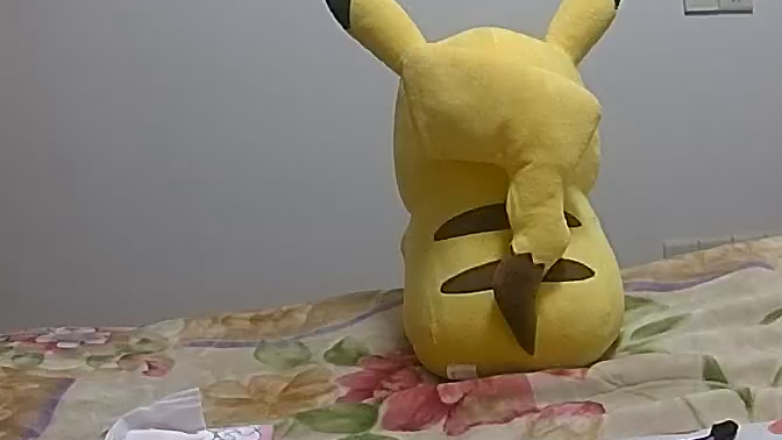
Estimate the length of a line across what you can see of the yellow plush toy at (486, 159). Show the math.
Physical size ≈ 35.4 cm
Endpoints: (478, 28), (501, 372)
Size in pixels = √((501 − 478)² + (372 − 28)²) = 345 px
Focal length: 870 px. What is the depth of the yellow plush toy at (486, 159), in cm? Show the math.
Distance from the camera = focal length × physical size ÷ size in pixels = 870 × 35.4 ÷ 345 = 89.3 cm
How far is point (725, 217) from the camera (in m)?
1.92
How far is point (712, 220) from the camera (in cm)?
192.1
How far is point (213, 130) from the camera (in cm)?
180.5
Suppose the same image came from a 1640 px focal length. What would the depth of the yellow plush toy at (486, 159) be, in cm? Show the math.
Distance from the camera = focal length × physical size ÷ size in pixels = 1640 × 35.4 ÷ 345 = 168.3 cm
